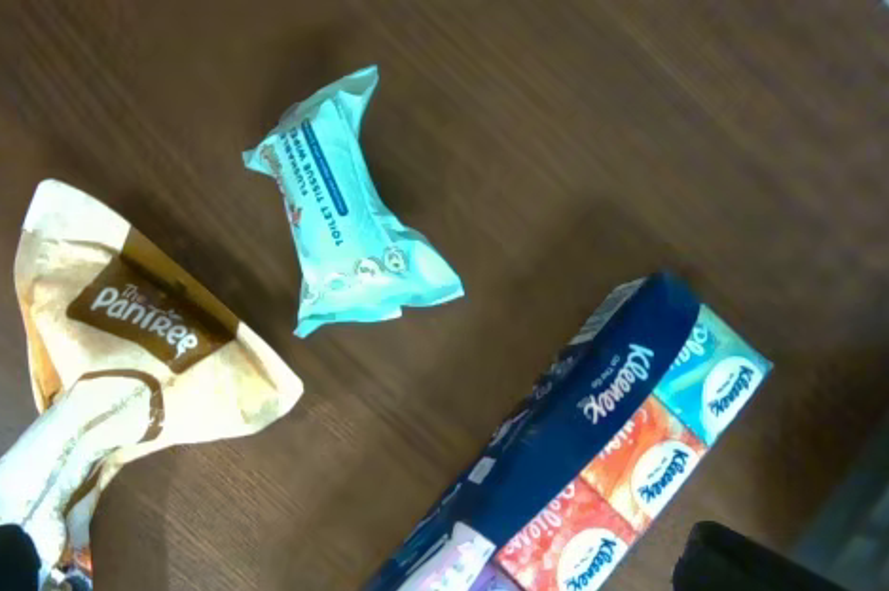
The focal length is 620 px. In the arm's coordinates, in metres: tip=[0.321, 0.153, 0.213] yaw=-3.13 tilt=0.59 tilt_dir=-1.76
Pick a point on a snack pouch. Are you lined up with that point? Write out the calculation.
Snack pouch: pixel (160, 377)
Where the gripper would land: (320, 459)
Offset right in the picture ≈ -0.074 m
Offset up in the picture ≈ 0.038 m
Picture right, in the arm's axes = (cos(yaw), sin(yaw)) = (cos(-3.13), sin(-3.13)) = (-1.000, -0.012)
Picture up, in the arm's axes = (-sin(yaw), cos(yaw)) = (0.012, -1.000)
Move = offset right · picture right + offset up · picture up = -0.074 · (-1.000, -0.012) + 0.038 · (0.012, -1.000) = (0.074, -0.037) m
Target = tip + move = (0.321, 0.153) + (0.074, -0.037) = (0.395, 0.116) m
Length of the move = √(0.074² + (-0.037)²) = 0.083 m
Lined up (within 0.02 m)? 0.083 ≥ 0.02, so no
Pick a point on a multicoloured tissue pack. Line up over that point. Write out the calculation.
Multicoloured tissue pack: pixel (514, 550)
Where the gripper would land: (320, 459)
Offset right in the picture ≈ 0.083 m
Offset up in the picture ≈ -0.036 m
Picture right, in the arm's axes = (cos(yaw), sin(yaw)) = (cos(-3.13), sin(-3.13)) = (-1.000, -0.012)
Picture up, in the arm's axes = (-sin(yaw), cos(yaw)) = (0.012, -1.000)
Move = offset right · picture right + offset up · picture up = 0.083 · (-1.000, -0.012) + (-0.036) · (0.012, -1.000) = (-0.083, 0.035) m
Target = tip + move = (0.321, 0.153) + (-0.083, 0.035) = (0.238, 0.188) m
Length of the move = √((-0.083)² + 0.035²) = 0.090 m
Lined up before the move (within 0.02 m)? 0.090 ≥ 0.02, so no
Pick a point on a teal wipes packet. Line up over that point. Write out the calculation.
Teal wipes packet: pixel (374, 271)
Where the gripper would land: (320, 459)
Offset right in the picture ≈ 0.021 m
Offset up in the picture ≈ 0.088 m
Picture right, in the arm's axes = (cos(yaw), sin(yaw)) = (cos(-3.13), sin(-3.13)) = (-1.000, -0.012)
Picture up, in the arm's axes = (-sin(yaw), cos(yaw)) = (0.012, -1.000)
Move = offset right · picture right + offset up · picture up = 0.021 · (-1.000, -0.012) + 0.088 · (0.012, -1.000) = (-0.020, -0.088) m
Target = tip + move = (0.321, 0.153) + (-0.020, -0.088) = (0.301, 0.065) m
Length of the move = √((-0.020)² + (-0.088)²) = 0.090 m
Lined up before the move (within 0.02 m)? 0.090 ≥ 0.02, so no
